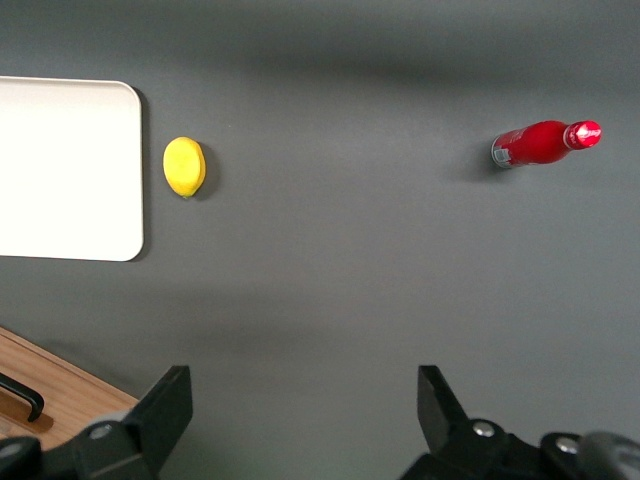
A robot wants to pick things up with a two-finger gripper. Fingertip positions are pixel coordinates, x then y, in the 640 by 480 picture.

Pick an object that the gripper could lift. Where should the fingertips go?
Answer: [[159, 162], [218, 167]]

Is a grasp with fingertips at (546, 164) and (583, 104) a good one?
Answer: Yes

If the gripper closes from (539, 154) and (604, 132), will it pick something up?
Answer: Yes

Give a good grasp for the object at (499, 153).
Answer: [[560, 116], [566, 161]]

